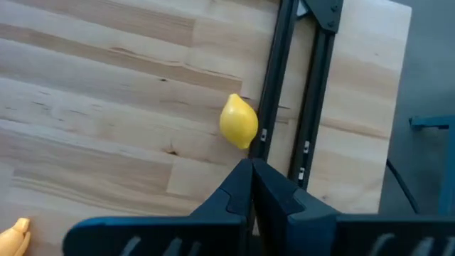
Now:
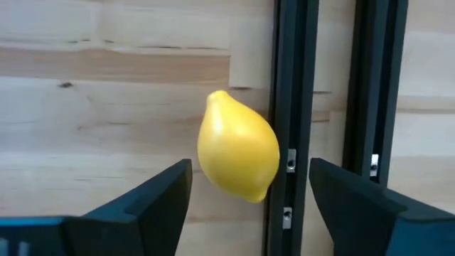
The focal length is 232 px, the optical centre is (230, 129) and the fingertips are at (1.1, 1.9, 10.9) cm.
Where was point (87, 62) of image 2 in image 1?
[174, 71]
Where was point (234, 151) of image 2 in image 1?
[237, 120]
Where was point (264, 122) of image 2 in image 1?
[253, 112]
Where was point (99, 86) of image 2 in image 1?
[178, 83]
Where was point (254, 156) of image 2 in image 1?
[245, 124]
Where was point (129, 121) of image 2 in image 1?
[189, 103]
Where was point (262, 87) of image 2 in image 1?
[255, 99]
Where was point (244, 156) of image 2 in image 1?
[240, 123]
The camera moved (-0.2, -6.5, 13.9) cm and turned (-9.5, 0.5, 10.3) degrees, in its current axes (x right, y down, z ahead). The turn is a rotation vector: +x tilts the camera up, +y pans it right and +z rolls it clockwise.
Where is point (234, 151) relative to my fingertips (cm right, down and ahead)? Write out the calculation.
In image 1: (237, 120)
Lens distortion: small
With the camera's turn undone = (237, 120) rotated by (9.5, -0.5, -10.3) degrees = (230, 80)
Disparity in y = 80 - 151 = -71 px
Pixels from centre = 80 - 129 = -49 px
Depth = (focal length * move down - pixels from centre * move ahead) / disparity = (232 * (-6.5) - (-49) * 13.9) / (-71) = (-1508 - (-681.1)) / (-71) = -826.9 / (-71) = 11.6 cm
Right of the camera = (x - centre x) * depth / focal length = (234 - 230) * 11.6 / 232 = 0.2 cm
Down from the camera = (y - centre y) * depth / focal length = (151 - 129) * 11.6 / 232 = 1.1 cm
From the fingertips = (right, down, depth) - fingertips = (0.2, 1.1, 11.6) - (1.1, 1.9, 10.9) = (-0.9, -0.8, 0.7) cm
Between the fingers? maybe
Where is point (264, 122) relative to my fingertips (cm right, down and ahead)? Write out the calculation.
In image 1: (253, 112)
Lens distortion: small
With the camera's turn undone = (253, 112) rotated by (9.5, -0.5, -10.3) degrees = (245, 69)
Disparity in y = 69 - 122 = -53 px
Pixels from centre = 69 - 129 = -60 px
Depth = (focal length * move down - pixels from centre * move ahead) / disparity = (232 * (-6.5) - (-60) * 13.9) / (-53) = (-1508 - (-834)) / (-53) = -674 / (-53) = 12.7 cm
Right of the camera = (x - centre x) * depth / focal length = (264 - 230) * 12.7 / 232 = 1.9 cm
Down from the camera = (y - centre y) * depth / focal length = (122 - 129) * 12.7 / 232 = -0.4 cm
From the fingertips = (right, down, depth) - fingertips = (1.9, -0.4, 12.7) - (1.1, 1.9, 10.9) = (0.8, -2.3, 1.8) cm
Between the fingers? no
